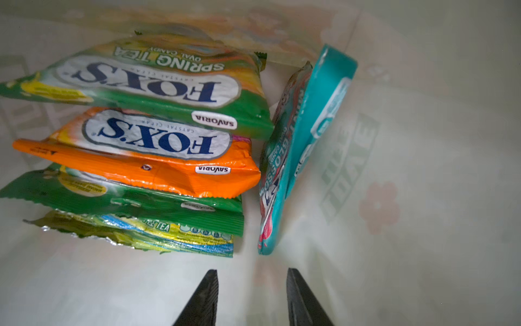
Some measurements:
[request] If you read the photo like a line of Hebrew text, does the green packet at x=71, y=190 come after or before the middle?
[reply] after
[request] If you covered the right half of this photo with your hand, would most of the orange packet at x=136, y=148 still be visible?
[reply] yes
